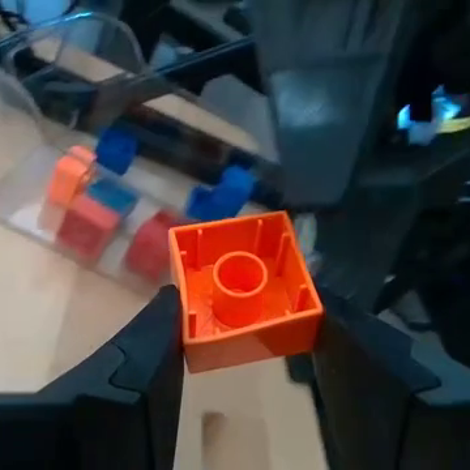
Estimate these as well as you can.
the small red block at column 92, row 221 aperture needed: 3.4 centimetres
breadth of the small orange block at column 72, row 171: 2.4 centimetres
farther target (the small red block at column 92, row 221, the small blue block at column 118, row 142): The small blue block
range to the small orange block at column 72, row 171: 30.9 centimetres
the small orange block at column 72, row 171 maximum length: 4.9 centimetres
